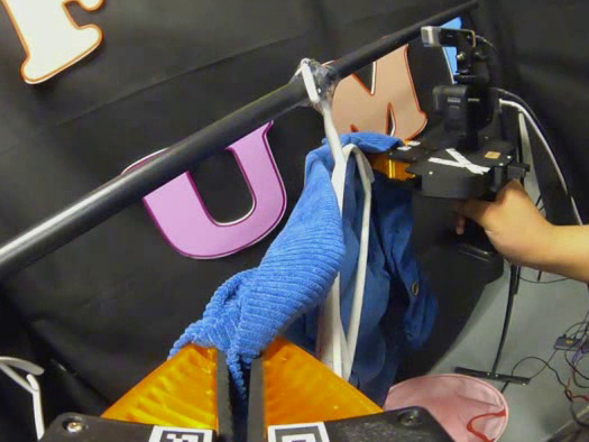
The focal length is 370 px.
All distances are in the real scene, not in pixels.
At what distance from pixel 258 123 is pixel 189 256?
528 millimetres

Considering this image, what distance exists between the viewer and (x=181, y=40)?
53.6 cm

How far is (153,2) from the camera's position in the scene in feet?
1.601

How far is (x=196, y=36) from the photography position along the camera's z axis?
54.5 centimetres

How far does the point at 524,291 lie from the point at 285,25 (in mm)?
1612

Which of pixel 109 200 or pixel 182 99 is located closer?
pixel 109 200

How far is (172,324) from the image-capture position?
685 mm

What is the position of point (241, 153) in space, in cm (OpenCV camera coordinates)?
(-10.0, -14.8, 67.2)

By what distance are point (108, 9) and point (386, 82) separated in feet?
2.011

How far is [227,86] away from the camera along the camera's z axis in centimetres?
60.0

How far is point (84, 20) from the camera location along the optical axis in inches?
17.52

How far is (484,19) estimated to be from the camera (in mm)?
895

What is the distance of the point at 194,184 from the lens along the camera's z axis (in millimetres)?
650

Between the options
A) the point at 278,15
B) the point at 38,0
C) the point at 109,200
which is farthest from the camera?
the point at 278,15

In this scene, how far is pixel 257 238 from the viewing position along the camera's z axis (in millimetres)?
736

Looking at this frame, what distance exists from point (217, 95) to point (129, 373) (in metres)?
0.678

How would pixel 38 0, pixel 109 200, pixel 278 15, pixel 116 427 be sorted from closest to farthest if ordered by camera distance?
pixel 116 427
pixel 109 200
pixel 38 0
pixel 278 15

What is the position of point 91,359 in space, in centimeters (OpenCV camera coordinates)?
(-39.9, 34.7, 61.1)

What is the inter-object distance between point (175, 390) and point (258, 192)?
630 mm

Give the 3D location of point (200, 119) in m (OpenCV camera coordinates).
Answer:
(-0.166, -0.205, 0.599)

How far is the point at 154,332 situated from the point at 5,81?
2.051ft

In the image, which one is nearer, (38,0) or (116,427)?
(116,427)

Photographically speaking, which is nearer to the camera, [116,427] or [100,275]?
[116,427]
